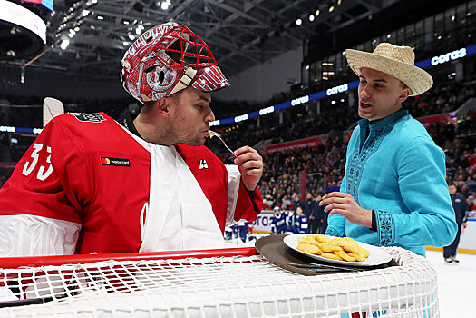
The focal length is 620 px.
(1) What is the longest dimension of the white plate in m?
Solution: About 0.26 metres.
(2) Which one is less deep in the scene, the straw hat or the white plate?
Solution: The white plate.
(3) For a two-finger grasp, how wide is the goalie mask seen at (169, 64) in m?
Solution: About 0.22 metres.
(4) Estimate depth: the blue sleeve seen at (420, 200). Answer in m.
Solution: About 2.00 metres.
